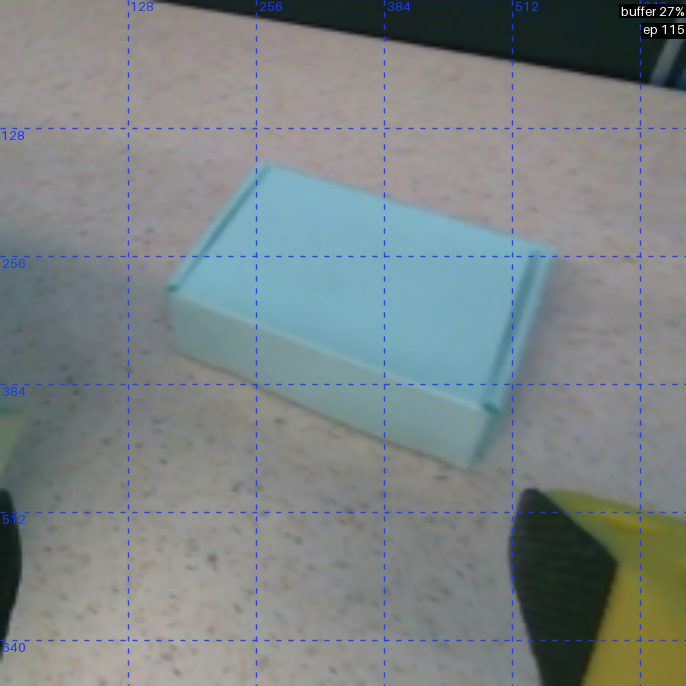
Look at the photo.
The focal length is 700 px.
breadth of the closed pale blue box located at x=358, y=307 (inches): 6.1
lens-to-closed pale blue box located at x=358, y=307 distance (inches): 12.1
